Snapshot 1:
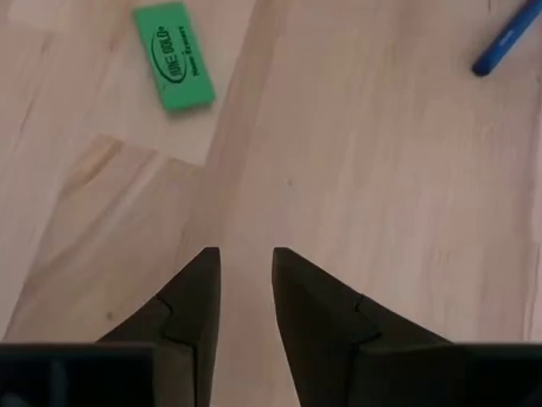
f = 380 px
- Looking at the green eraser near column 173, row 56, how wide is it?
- around 2.0 centimetres
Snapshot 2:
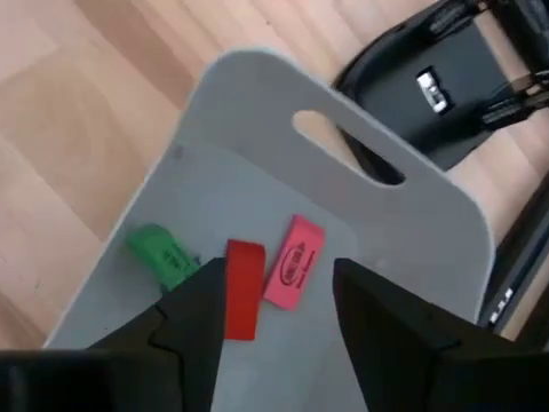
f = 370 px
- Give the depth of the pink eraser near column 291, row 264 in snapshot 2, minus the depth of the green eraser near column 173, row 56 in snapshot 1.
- 5.3 centimetres
